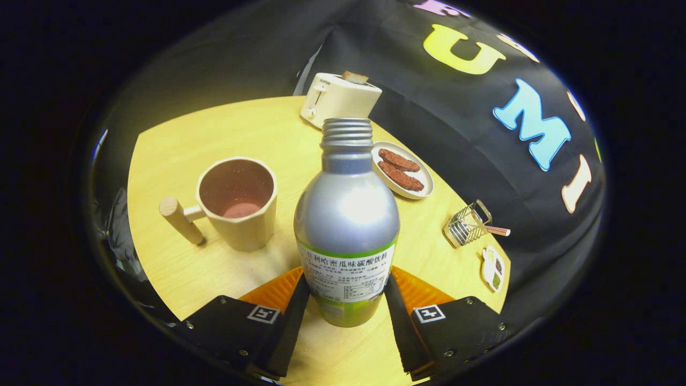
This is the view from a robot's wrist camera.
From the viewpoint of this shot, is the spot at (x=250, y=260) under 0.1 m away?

no

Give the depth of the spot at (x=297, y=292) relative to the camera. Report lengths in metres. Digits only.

0.097

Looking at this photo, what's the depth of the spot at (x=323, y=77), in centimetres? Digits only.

33.4

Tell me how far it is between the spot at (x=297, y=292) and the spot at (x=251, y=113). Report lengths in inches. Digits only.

21.1

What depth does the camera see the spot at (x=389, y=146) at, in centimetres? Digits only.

48.8

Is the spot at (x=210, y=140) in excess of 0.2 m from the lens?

yes

